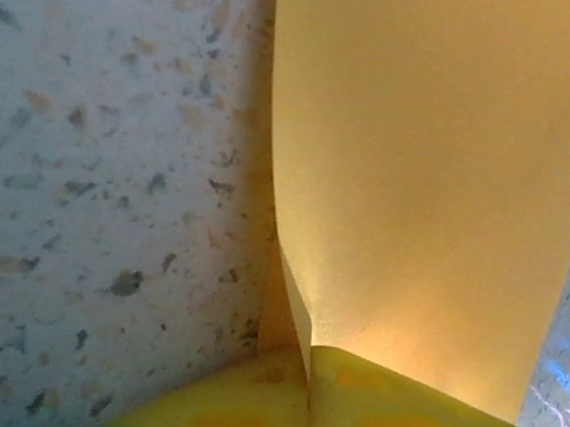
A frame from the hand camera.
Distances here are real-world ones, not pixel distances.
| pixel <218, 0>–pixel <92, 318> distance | 38 millimetres |
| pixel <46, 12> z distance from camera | 50 millimetres |
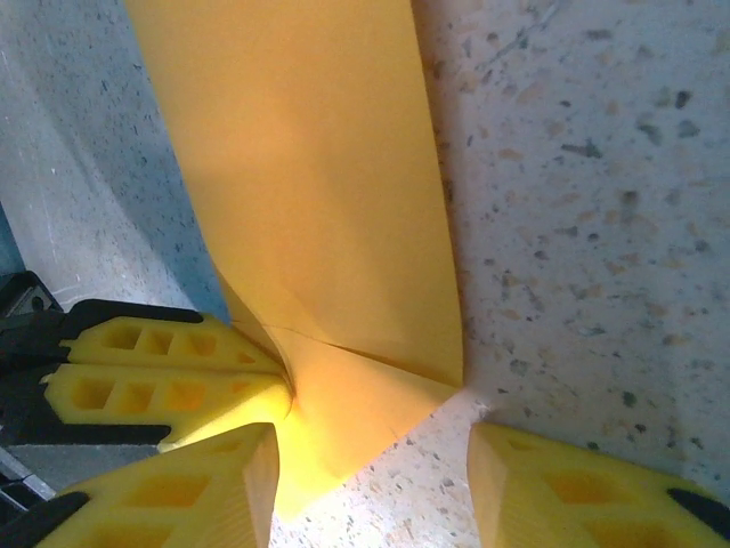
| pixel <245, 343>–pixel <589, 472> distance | 106 millimetres |
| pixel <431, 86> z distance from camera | 75 millimetres |
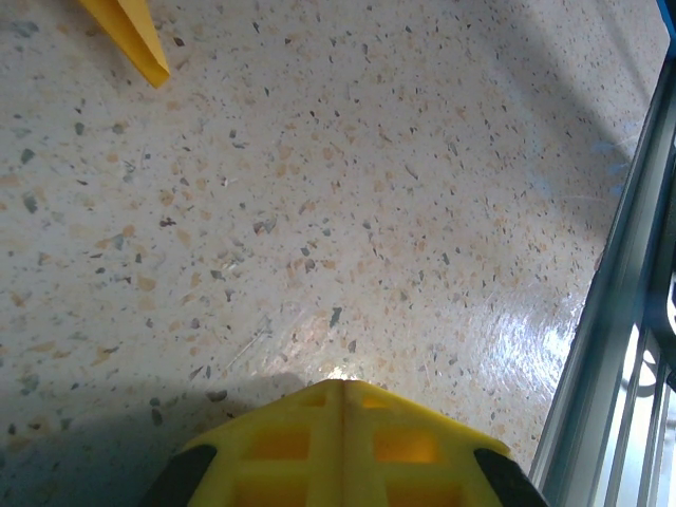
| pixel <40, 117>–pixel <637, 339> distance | 274 millimetres |
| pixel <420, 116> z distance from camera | 138 millimetres |
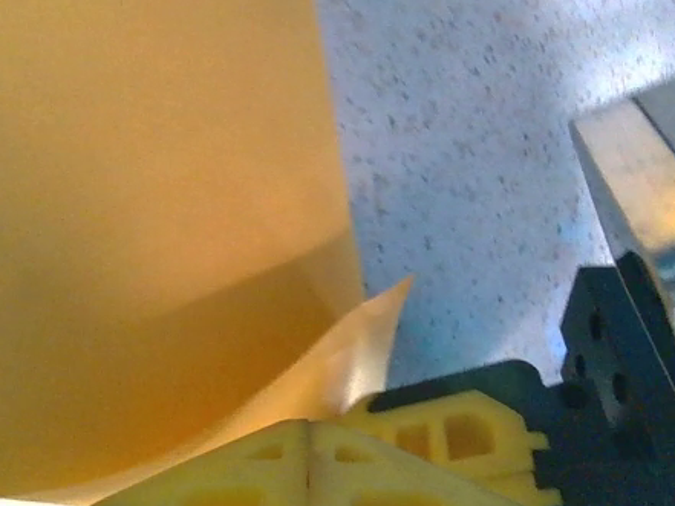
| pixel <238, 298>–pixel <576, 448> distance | 73 millimetres |
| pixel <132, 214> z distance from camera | 110 millimetres |
